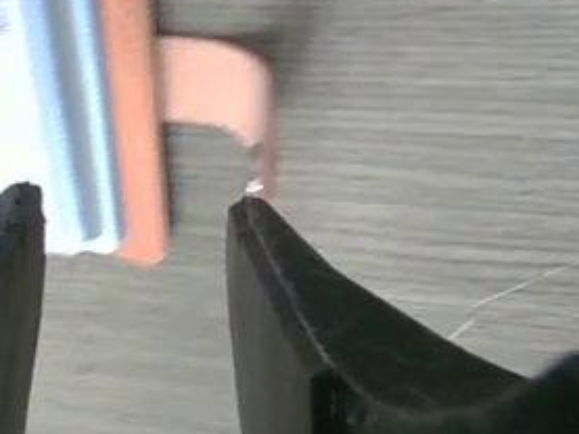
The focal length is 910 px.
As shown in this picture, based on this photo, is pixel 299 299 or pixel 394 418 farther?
pixel 299 299

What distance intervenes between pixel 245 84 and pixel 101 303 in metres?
0.090

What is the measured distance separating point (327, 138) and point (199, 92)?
0.030 m

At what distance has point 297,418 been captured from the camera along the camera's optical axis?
0.275ft

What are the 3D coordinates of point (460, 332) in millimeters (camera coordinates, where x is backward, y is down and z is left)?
(-235, 28, -41)

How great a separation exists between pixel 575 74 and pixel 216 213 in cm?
8.7

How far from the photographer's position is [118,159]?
20.3 centimetres

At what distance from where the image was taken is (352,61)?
0.613 feet

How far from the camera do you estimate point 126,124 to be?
0.648 feet

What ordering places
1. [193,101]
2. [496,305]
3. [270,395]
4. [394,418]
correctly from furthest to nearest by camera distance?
[496,305]
[193,101]
[270,395]
[394,418]

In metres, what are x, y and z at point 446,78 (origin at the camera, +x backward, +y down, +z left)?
(-0.187, -0.028, -0.031)

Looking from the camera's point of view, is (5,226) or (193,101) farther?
(193,101)

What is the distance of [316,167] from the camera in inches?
8.15

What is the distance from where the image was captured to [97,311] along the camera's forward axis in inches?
9.96

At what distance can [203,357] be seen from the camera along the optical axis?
0.259 metres

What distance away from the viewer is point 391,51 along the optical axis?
18.4 cm

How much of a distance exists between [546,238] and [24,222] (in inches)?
5.04

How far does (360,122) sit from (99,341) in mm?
111

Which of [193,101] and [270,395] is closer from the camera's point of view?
[270,395]

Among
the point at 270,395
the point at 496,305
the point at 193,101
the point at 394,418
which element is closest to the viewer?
the point at 394,418

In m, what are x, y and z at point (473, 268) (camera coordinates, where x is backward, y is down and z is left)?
(-0.221, 0.011, -0.041)

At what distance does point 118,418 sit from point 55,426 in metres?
0.025

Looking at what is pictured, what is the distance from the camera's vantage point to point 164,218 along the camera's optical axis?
217 mm
